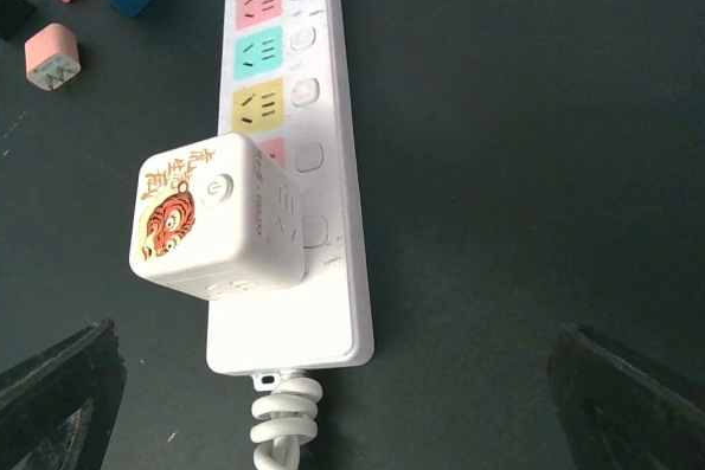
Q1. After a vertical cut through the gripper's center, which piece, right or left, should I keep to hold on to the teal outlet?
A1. left

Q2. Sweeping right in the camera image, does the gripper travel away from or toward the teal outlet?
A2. away from

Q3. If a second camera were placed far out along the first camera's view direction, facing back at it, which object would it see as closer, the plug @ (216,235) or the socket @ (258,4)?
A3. the socket

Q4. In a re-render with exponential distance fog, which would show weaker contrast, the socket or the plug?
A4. the socket

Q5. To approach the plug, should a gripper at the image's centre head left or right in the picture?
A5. left

